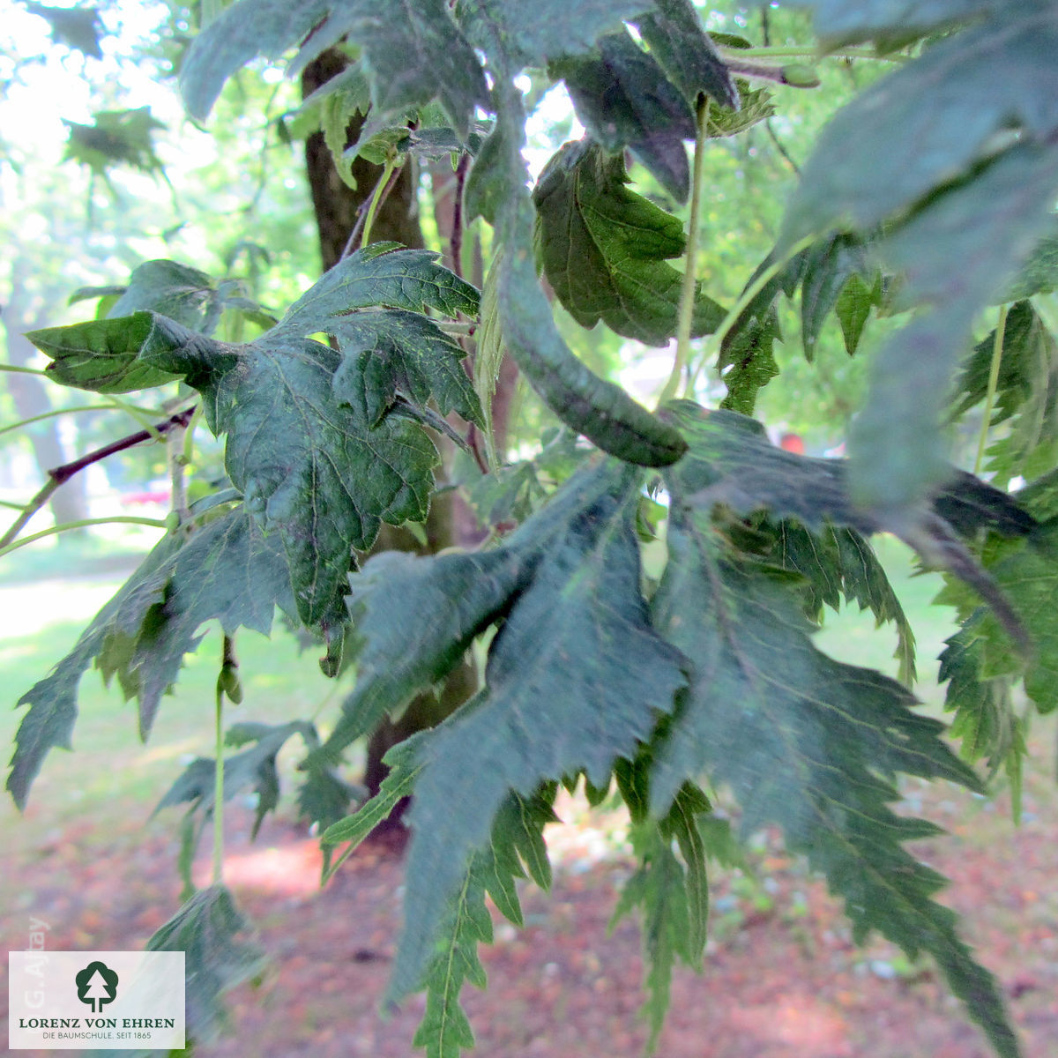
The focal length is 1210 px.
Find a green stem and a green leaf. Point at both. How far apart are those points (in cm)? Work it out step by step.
Green stem: pixel (689, 261), depth ≈ 21.1 cm
Green leaf: pixel (543, 696), depth ≈ 18.1 cm
Gap across the image ≈ 7.6 cm
Depth gap = 21.1 − 18.1 = 3.0 cm
Total distance = √(gap across the image² + depth gap²) = √(7.6² + 3.0²) = 8.2 cm
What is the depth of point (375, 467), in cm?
21.9
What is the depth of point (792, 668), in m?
0.18
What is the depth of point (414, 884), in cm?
17.1
